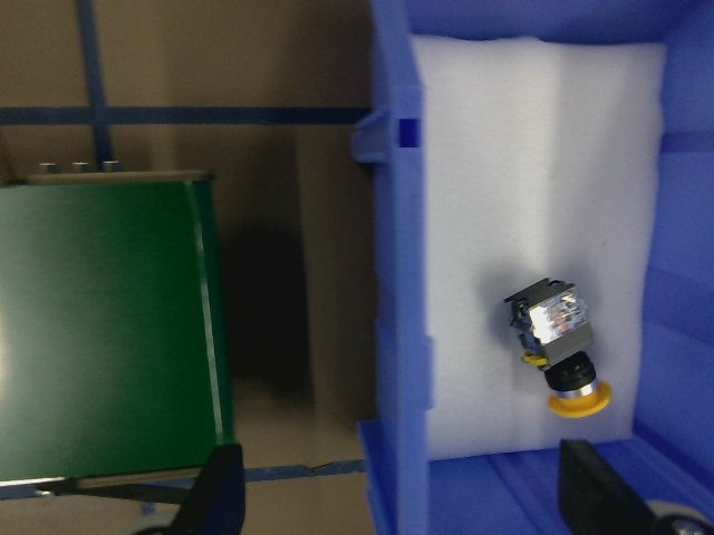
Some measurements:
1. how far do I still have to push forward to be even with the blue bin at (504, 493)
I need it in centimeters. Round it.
Along the tool axis, the blue bin at (504, 493) sits beyond the tool tip by 14 centimeters.
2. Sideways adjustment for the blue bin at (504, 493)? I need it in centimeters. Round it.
The sideways correction needed to align the end effector with the blue bin at (504, 493) is 8 centimeters to the right.
